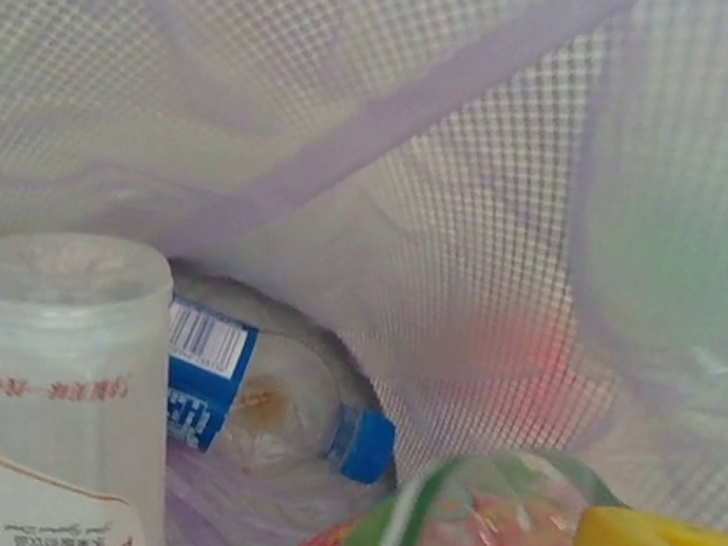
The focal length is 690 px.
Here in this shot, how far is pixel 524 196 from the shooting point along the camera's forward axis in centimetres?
14.8

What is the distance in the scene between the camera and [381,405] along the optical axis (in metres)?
0.294

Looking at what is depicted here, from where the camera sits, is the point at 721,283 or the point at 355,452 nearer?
the point at 721,283

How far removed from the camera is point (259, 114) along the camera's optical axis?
0.537 ft

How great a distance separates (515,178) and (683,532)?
0.260ft

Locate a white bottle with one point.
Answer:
(67, 463)

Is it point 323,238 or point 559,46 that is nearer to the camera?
point 559,46

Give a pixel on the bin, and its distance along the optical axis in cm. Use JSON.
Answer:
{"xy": [304, 77], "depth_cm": 14.8}

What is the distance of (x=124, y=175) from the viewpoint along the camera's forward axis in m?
0.196

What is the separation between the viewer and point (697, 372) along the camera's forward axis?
5.38 inches

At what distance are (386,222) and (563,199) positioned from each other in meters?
0.062

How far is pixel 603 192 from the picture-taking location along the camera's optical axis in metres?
0.132

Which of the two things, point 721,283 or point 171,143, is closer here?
point 721,283

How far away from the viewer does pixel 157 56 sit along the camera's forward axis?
0.490 ft

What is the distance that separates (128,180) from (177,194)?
0.016 m

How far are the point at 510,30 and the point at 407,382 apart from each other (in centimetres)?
16.6

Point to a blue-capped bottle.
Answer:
(252, 400)

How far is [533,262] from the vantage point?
16.0 centimetres

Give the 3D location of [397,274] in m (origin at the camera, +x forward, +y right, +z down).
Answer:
(0.214, 0.010, 0.001)

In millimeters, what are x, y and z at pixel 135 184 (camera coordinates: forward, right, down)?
(202, -69, -27)
